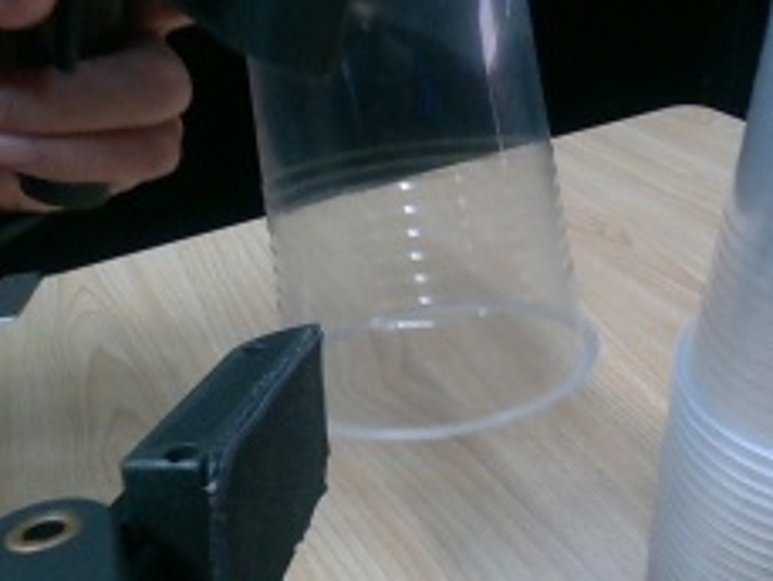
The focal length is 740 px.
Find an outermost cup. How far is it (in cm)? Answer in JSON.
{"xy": [406, 157], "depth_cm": 12.6}
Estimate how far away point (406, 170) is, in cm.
12.7
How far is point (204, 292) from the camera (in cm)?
40.5
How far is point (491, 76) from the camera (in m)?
0.128
